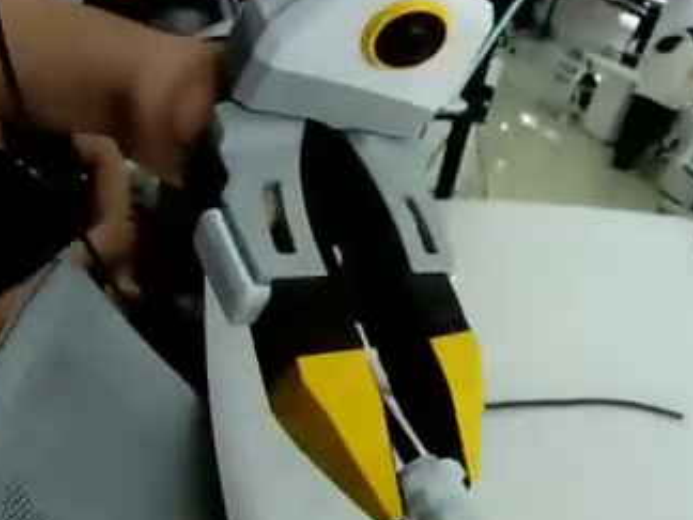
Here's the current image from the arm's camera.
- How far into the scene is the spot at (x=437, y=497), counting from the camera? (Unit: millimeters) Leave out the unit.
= 104
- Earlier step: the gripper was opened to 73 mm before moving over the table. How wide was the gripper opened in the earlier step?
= The gripper was opened to 73 mm.
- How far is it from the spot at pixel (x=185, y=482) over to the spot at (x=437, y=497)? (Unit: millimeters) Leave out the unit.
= 261
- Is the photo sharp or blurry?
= Somewhat blurry
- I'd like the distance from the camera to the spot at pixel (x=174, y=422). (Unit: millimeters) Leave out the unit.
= 325
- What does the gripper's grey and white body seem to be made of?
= Plastic, by the look of it
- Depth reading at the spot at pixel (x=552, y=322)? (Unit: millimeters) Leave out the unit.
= 467
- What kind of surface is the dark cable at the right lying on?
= It is lying on a plain white tabletop.
